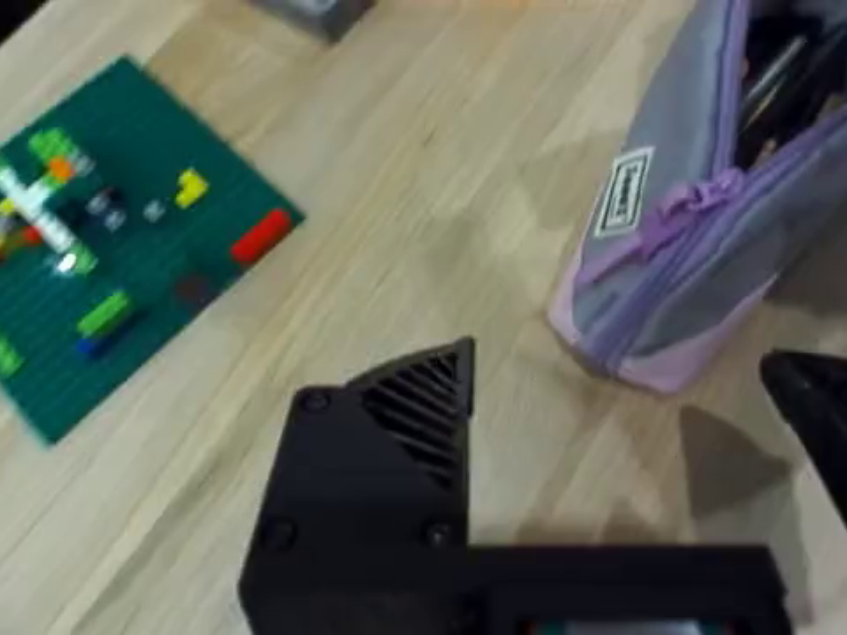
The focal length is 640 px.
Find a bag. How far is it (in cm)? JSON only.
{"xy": [701, 226], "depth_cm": 23.1}
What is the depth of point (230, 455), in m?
0.29
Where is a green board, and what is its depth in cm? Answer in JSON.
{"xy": [133, 129], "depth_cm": 35.8}
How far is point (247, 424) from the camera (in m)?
0.30
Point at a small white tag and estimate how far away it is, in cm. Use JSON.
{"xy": [623, 196], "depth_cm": 27.1}
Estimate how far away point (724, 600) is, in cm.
10.4
